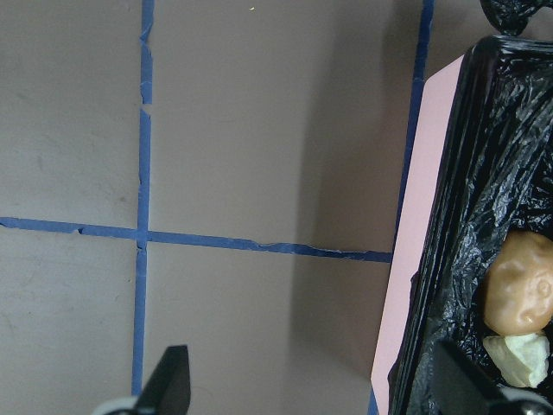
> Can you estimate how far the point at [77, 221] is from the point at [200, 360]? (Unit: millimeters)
approx. 183 millimeters
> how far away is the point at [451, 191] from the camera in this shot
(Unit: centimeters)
approx. 25.9 centimeters
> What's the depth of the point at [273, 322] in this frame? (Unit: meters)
approx. 0.400 meters
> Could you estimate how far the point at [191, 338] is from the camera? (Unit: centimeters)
approx. 40.2 centimeters
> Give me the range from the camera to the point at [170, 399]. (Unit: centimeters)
approx. 12.2 centimeters
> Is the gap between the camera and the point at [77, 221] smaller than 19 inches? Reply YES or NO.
YES
